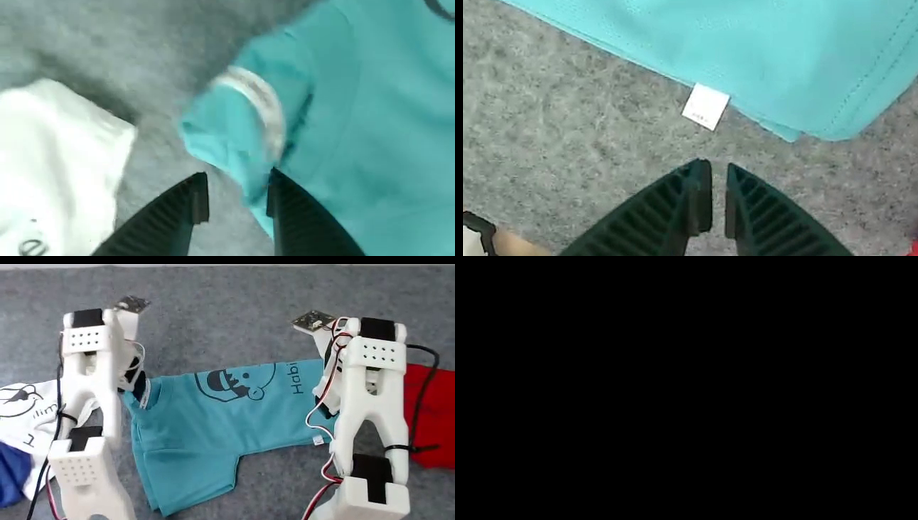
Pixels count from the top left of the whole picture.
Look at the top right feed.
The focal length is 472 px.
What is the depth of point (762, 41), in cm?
18.7
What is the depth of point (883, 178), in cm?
21.5
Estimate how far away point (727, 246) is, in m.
0.243
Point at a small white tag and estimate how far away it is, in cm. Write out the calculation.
Location: (706, 106)
Edge pixels: (689, 98), (722, 113)
Size in the image = √((722 - 689)² + (113 - 98)²) = 36 px
Real size ≈ 1.6 cm
Depth = focal length × real size / size in the image = 472 × 1.6 / 36 = 21.0 cm
